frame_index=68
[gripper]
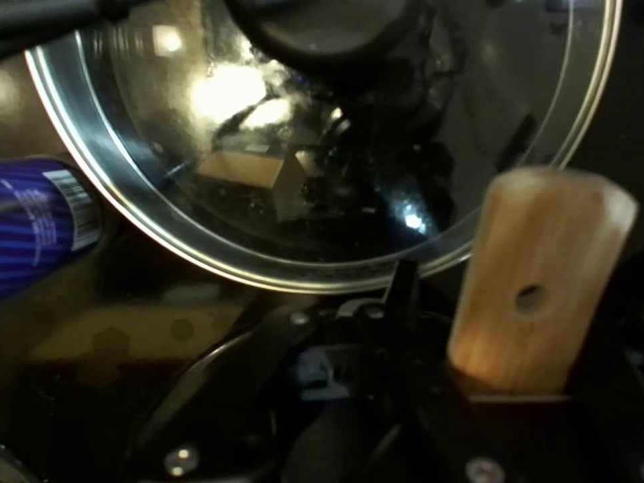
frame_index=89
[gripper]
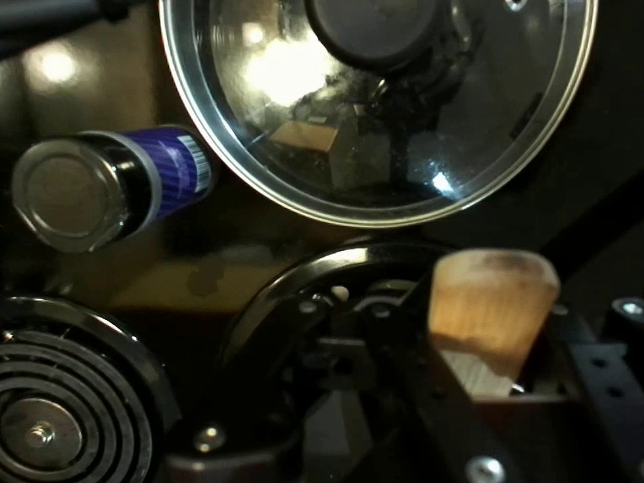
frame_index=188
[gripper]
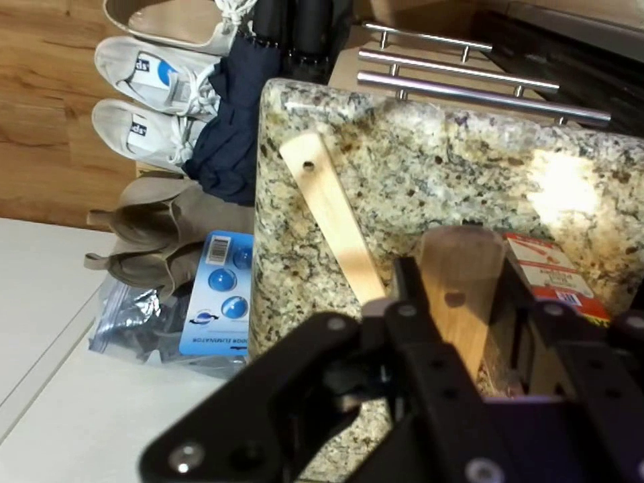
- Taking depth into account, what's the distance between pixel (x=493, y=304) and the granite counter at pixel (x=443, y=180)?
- Best guess: 16.7 centimetres.
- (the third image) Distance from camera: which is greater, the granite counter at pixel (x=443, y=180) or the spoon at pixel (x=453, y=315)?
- The granite counter is farther.
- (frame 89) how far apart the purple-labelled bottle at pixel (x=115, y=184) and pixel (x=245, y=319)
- I'd say 15.0 centimetres.
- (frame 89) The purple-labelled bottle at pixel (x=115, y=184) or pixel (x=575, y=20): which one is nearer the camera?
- It looks like the purple-labelled bottle at pixel (x=115, y=184) is nearer.
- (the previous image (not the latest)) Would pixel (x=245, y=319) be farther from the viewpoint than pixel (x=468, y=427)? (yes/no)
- Yes
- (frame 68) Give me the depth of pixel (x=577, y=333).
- Around 9.1 centimetres.
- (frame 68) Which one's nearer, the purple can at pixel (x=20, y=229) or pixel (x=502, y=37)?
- The purple can at pixel (x=20, y=229) is in front.
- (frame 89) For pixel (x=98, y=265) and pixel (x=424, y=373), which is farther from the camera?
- I'd go with pixel (x=98, y=265).
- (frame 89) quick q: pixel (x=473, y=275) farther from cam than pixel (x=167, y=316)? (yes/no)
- No
